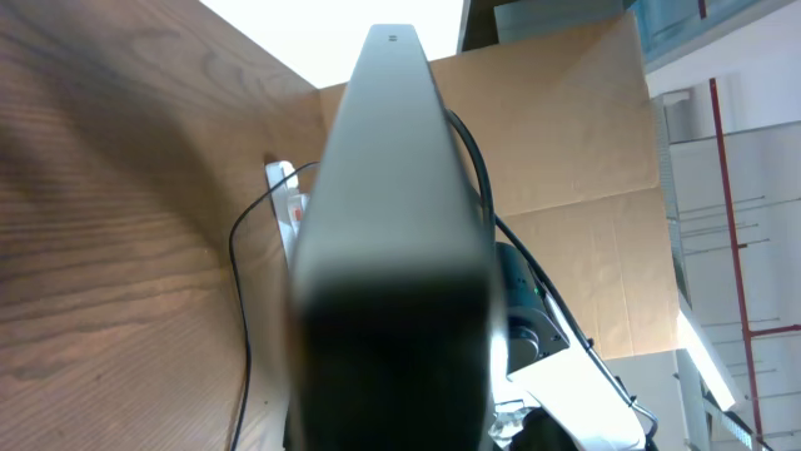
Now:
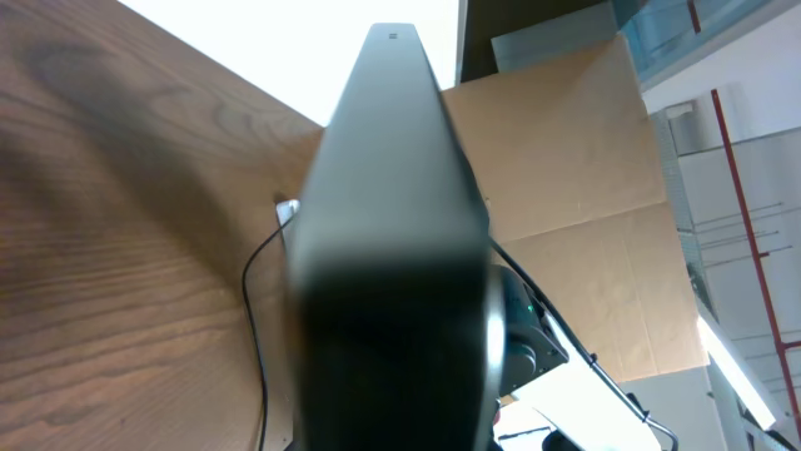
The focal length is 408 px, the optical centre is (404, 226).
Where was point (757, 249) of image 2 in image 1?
[737, 241]
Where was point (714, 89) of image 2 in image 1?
[712, 78]
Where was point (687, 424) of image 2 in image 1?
[655, 402]
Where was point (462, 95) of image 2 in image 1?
[462, 65]
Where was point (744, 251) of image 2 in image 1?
[723, 241]
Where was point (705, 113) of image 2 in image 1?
[701, 102]
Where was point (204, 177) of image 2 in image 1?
[190, 130]
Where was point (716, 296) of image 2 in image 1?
[692, 283]
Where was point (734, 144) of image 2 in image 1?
[726, 135]
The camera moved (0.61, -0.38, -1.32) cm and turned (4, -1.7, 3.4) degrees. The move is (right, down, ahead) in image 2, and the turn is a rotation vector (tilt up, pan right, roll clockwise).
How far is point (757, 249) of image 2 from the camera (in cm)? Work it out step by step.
Match in image 1: (737, 241)
Lens distortion: small
Without the rotation = (737, 241) rotated by (-4, 1.7, -3.4) degrees = (760, 250)
Parallax in x = 760 - 757 = 3 px, too small to triangulate
Estimated depth: about 287.0 cm
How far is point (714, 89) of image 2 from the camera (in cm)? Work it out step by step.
Match in image 1: (712, 78)
Lens distortion: small
Without the rotation = (712, 78) rotated by (-4, 1.7, -3.4) degrees = (715, 88)
Parallax in x = 715 - 714 = 1 px, too small to triangulate
Estimated depth: about 287.0 cm
